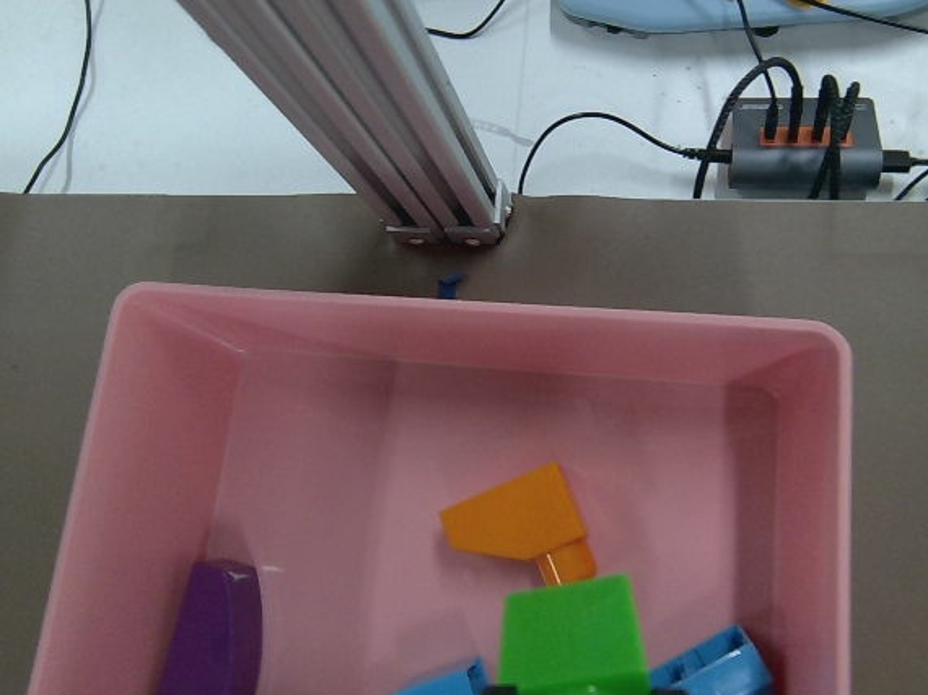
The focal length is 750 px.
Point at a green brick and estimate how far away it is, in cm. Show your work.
Position in the image: (573, 660)
Endpoints: (502, 646), (642, 646)
Span in pixels = 642 − 502 = 140 px
Actual span ≈ 3.3 cm
Distance = focal length × actual span / span in pixels = 750 × 3.3 / 140 = 17.7 cm
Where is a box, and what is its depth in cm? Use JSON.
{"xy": [295, 435], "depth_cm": 42.5}
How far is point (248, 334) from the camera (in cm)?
41.1
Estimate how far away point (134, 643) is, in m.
0.368
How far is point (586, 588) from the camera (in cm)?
18.7
